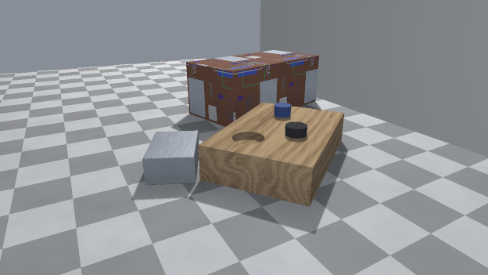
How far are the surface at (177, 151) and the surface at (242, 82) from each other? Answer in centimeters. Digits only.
19.2
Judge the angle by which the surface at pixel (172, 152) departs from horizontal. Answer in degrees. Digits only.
0
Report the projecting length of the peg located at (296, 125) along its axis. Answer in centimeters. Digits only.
1.2
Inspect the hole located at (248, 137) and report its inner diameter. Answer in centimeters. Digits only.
3.9
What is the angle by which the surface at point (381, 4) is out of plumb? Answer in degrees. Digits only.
0
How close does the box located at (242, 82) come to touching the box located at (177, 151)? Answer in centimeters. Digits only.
9.8
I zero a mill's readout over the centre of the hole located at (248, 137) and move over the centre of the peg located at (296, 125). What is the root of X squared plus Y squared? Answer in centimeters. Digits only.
5.9
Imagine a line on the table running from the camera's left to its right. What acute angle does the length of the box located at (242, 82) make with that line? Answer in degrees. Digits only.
45
